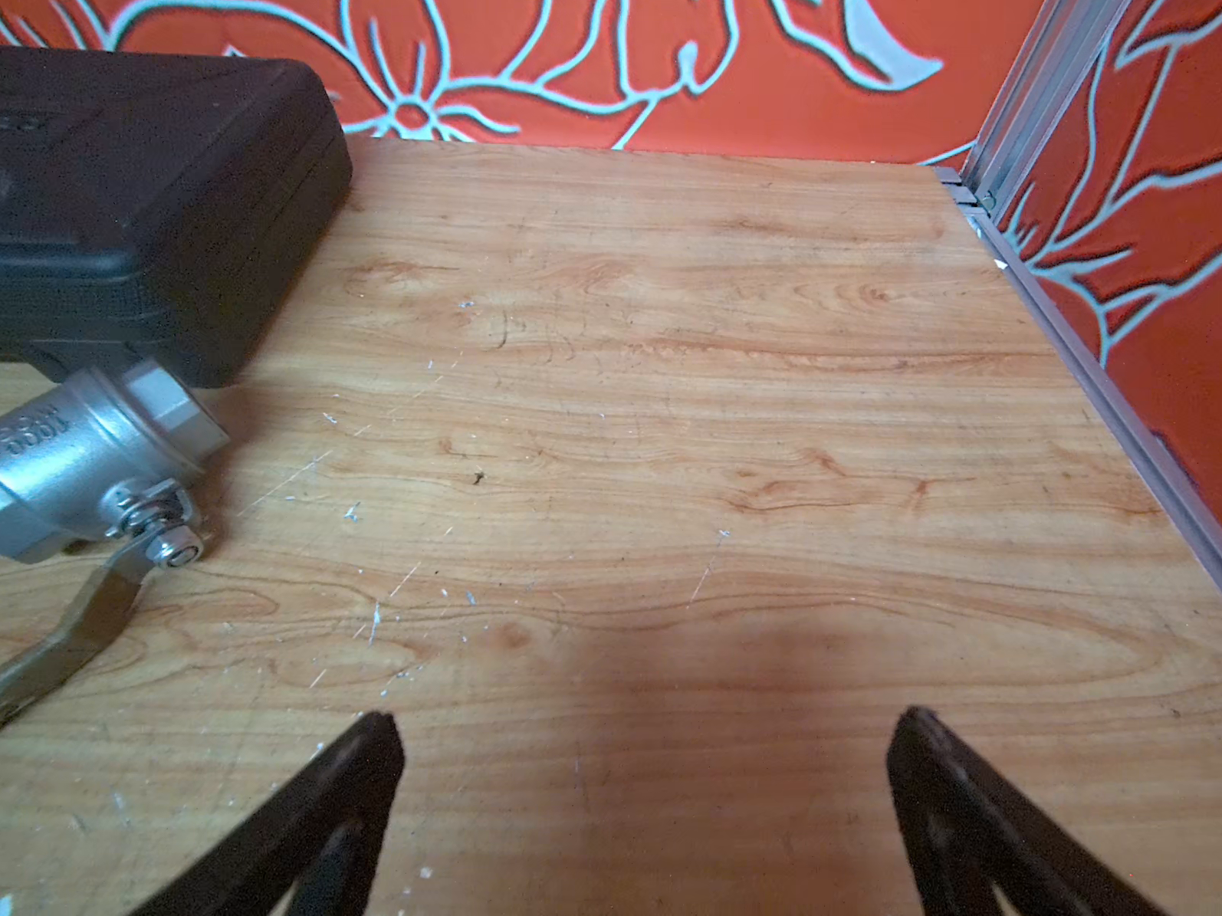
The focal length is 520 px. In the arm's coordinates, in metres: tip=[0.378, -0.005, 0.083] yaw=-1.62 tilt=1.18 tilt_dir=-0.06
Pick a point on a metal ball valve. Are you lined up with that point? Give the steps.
Metal ball valve: at (77, 458)
Spot straight below the gripper: (640, 804)
Gap right in the image ≈ -0.179 m
Gap up in the image ≈ 0.077 m
Image right, in the arm's axes = (cos(yaw), sin(yaw)) = (cos(-1.62), sin(-1.62)) = (-0.049, -0.999)
Image up, in the arm's axes = (-sin(yaw), cos(yaw)) = (0.999, -0.049)
Move = gap right × image right + gap up × image up = -0.179 × (-0.049, -0.999) + 0.077 × (0.999, -0.049) = (0.086, 0.175) m
Goal = tip + move = (0.378, -0.005) + (0.086, 0.175) = (0.464, 0.170) m
Length of the move = √(0.086² + 0.175²) = 0.195 m
Lined up (within 0.02 m)? 0.195 ≥ 0.02, so no
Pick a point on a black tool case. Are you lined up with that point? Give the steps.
Black tool case: at (99, 195)
Spot straight below the gripper: (640, 804)
Gap right in the image ≈ -0.211 m
Gap up in the image ≈ 0.169 m
Image right, in the arm's axes = (cos(yaw), sin(yaw)) = (cos(-1.62), sin(-1.62)) = (-0.049, -0.999)
Image up, in the arm's axes = (-sin(yaw), cos(yaw)) = (0.999, -0.049)
Move = gap right × image right + gap up × image up = -0.211 × (-0.049, -0.999) + 0.169 × (0.999, -0.049) = (0.179, 0.203) m
Goal = tip + move = (0.378, -0.005) + (0.179, 0.203) = (0.557, 0.198) m
Length of the move = √(0.179² + 0.203²) = 0.271 m
Lined up (within 0.02 m)? 0.271 ≥ 0.02, so no
